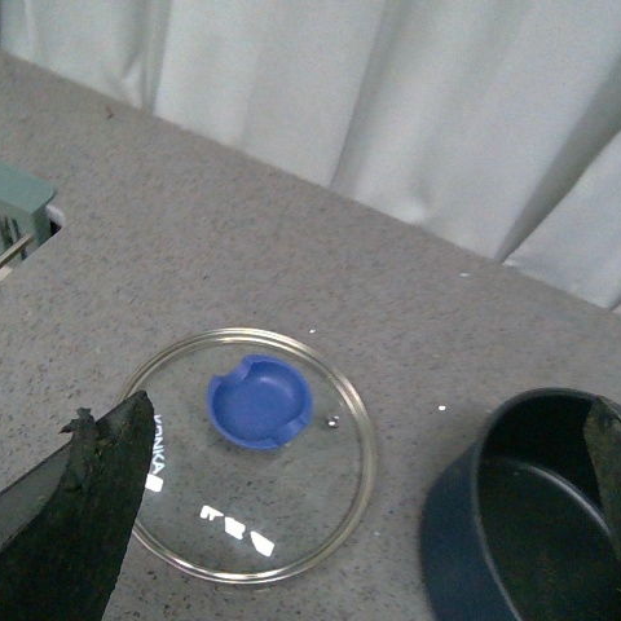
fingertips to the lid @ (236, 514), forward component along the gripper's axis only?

About 12.7 centimeters.

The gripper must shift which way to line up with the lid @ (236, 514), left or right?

Hmm, left.

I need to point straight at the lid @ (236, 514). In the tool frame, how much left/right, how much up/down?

Move the gripper 5.7 centimeters left and 18.0 centimeters down.

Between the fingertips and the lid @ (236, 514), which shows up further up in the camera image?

In the camera image, the fingertips appear further up.

